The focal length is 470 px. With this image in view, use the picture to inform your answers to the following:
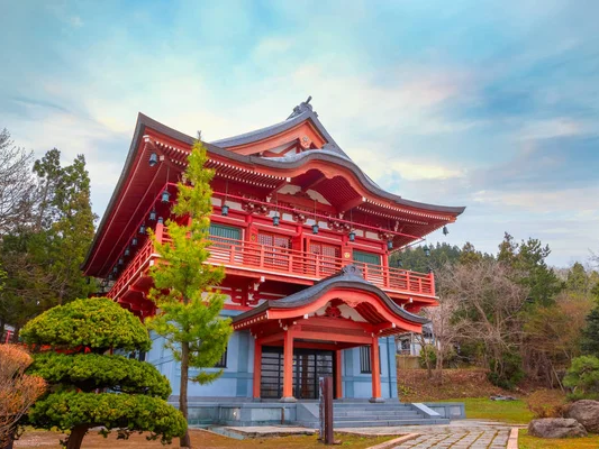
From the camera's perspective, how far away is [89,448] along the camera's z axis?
27.7 feet

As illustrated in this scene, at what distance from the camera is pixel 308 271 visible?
16138mm

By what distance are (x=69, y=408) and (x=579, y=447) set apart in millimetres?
8683

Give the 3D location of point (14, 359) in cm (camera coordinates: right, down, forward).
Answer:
(-353, 167, 585)

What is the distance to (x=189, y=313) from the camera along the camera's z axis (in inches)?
355

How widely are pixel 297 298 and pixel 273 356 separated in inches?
131

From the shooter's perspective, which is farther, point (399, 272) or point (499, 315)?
point (499, 315)

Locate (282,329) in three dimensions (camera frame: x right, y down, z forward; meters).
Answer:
(-0.50, 3.11, 13.83)

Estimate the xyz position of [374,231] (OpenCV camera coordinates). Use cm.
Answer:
(314, 30, 1939)

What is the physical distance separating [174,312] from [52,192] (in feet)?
81.6

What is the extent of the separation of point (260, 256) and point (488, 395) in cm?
2009

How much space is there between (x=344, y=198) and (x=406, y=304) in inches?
195

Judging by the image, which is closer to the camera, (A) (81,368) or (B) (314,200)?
(A) (81,368)

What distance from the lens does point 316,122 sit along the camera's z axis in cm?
1957

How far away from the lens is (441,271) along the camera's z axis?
36899 mm

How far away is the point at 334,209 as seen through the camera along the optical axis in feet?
60.3

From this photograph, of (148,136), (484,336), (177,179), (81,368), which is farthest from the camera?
(484,336)

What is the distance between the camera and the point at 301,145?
61.9 feet

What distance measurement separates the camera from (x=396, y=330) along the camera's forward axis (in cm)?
1537

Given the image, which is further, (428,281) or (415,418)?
(428,281)

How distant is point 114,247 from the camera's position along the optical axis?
74.4 feet

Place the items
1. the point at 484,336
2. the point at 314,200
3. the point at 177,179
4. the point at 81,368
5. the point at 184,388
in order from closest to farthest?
the point at 81,368 → the point at 184,388 → the point at 177,179 → the point at 314,200 → the point at 484,336

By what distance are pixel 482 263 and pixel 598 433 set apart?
85.9ft
